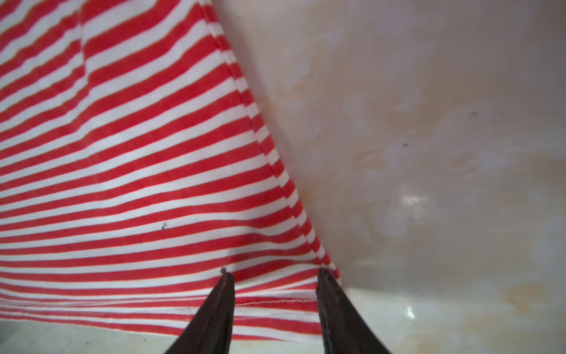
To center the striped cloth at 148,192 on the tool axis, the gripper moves 6.5 cm left and 3.1 cm up.
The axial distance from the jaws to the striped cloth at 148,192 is 2.5 cm.
